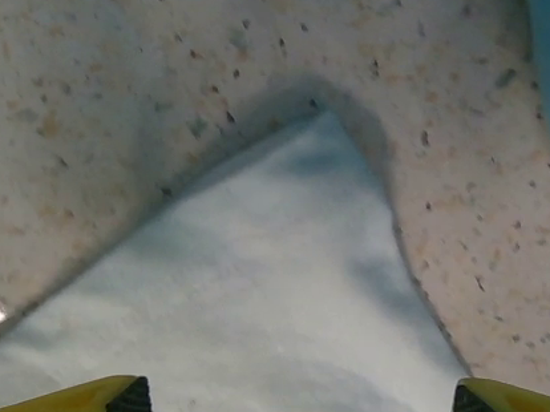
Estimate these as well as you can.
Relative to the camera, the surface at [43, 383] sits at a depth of 12 cm.
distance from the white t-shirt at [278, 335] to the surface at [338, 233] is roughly 3 cm
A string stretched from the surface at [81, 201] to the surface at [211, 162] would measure 3 cm.
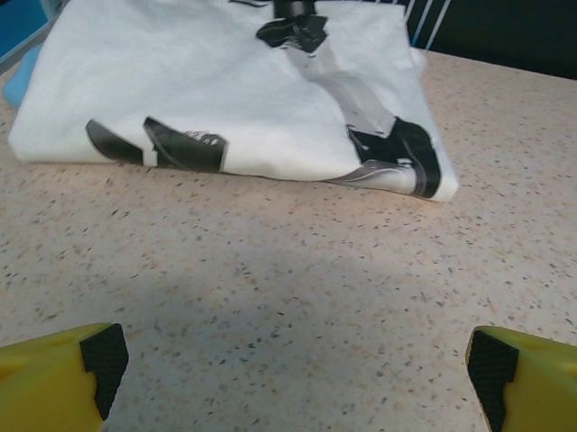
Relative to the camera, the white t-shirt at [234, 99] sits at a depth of 22 cm.
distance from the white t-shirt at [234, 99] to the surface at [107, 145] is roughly 8 cm
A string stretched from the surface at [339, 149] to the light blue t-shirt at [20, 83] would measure 21 cm.
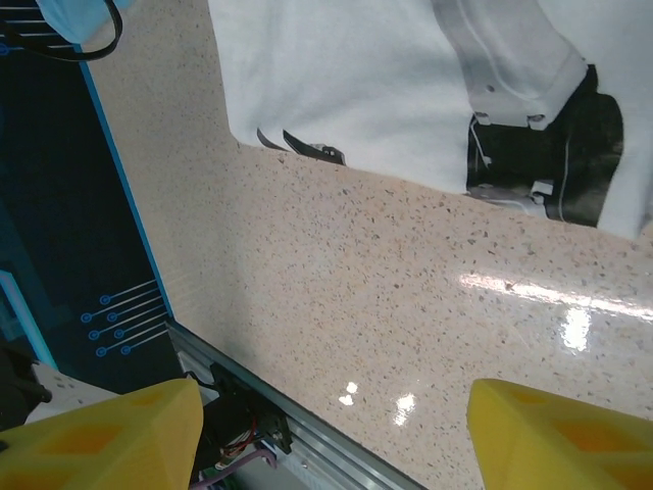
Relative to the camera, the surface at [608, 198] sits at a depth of 15 cm.
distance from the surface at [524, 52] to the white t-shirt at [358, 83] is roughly 9 cm
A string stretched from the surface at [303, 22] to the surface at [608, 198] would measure 19 cm.
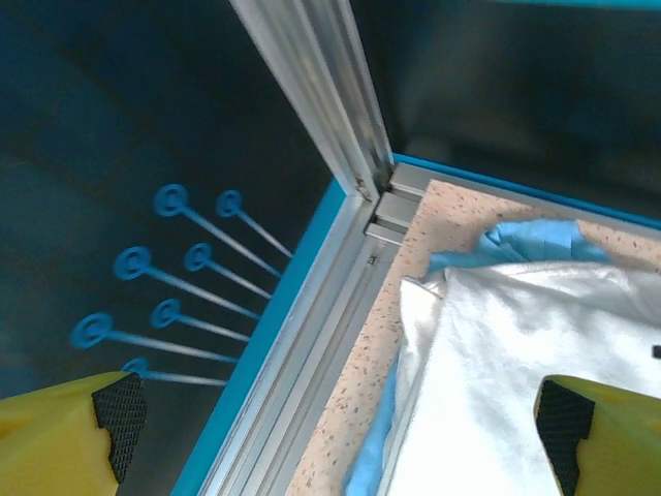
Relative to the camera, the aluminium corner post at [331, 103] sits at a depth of 26 cm.
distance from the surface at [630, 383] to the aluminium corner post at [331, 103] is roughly 22 cm
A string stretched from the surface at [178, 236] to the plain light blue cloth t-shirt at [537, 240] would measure 22 cm.
